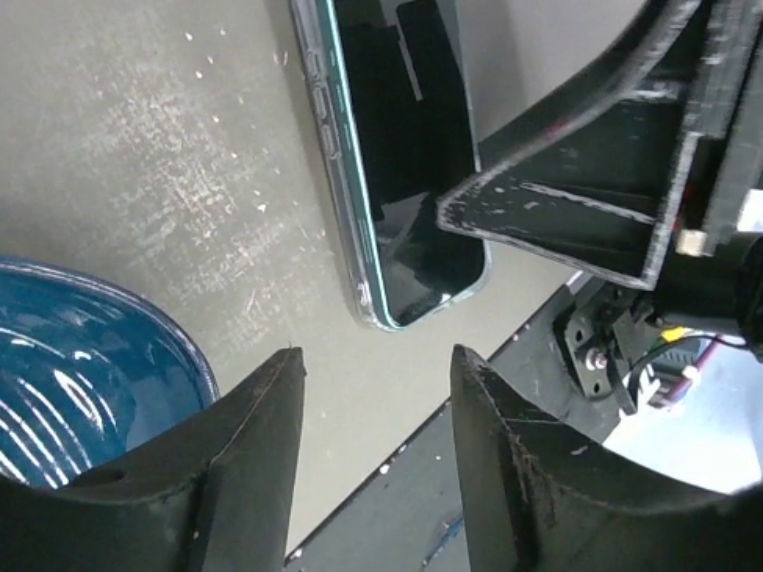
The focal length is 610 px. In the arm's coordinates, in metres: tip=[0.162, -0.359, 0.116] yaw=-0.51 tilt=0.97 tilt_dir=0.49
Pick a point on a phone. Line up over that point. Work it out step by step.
Phone: pixel (374, 10)
Spot straight below the gripper: (215, 316)
Gap right in the image ~ 0.060 m
Gap up in the image ~ 0.115 m
Image right, in the arm's axes = (cos(yaw), sin(yaw)) = (cos(-0.51), sin(-0.51)) = (0.873, -0.488)
Image up, in the arm's axes = (-sin(yaw), cos(yaw)) = (0.488, 0.873)
Move = gap right * image right + gap up * image up = 0.060 * (0.873, -0.488) + 0.115 * (0.488, 0.873) = (0.108, 0.071) m
Goal = tip + move = (0.162, -0.359) + (0.108, 0.071) = (0.270, -0.288) m
Length of the move = sqrt(0.108**2 + 0.071**2) = 0.129 m
Lined up to begin with (within 0.02 m)? 0.129 >= 0.02, so no
